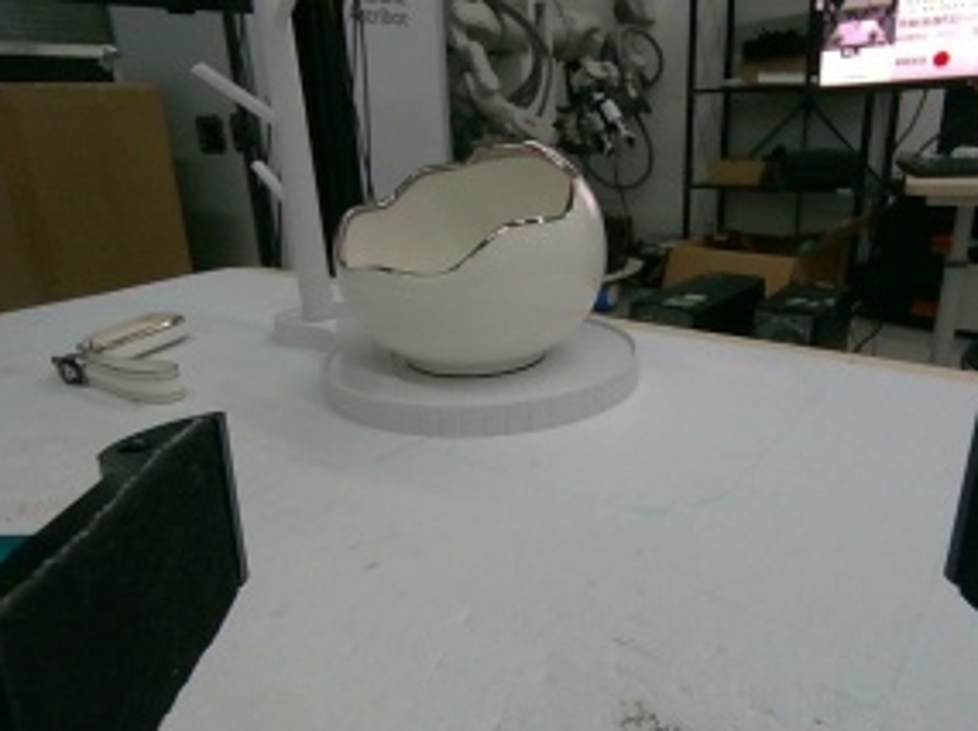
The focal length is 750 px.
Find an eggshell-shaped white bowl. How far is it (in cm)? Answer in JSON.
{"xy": [471, 259], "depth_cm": 30.9}
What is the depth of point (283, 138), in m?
0.443
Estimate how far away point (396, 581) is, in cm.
22.7
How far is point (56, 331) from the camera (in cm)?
54.0
